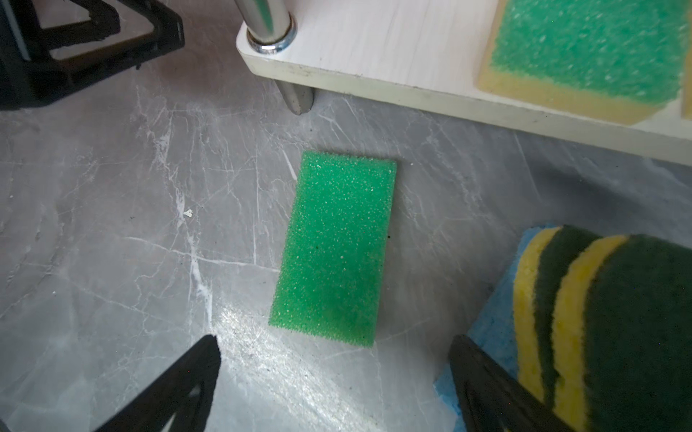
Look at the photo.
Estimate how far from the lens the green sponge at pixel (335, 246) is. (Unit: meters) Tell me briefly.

It's roughly 0.161 metres from the lens.

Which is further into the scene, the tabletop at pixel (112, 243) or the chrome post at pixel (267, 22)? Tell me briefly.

I think the tabletop.

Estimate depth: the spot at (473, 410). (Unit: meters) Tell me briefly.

The depth is 0.082 metres.

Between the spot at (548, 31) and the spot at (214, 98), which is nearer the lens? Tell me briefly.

The spot at (548, 31), I think.

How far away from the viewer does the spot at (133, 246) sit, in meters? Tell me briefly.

0.200 metres or so.

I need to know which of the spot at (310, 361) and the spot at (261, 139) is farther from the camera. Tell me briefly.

The spot at (261, 139) sits farther back.

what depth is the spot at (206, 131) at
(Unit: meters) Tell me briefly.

The camera is 0.214 metres from the spot at (206, 131).

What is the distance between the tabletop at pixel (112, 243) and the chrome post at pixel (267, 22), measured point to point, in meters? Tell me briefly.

Best guess: 0.207 metres.

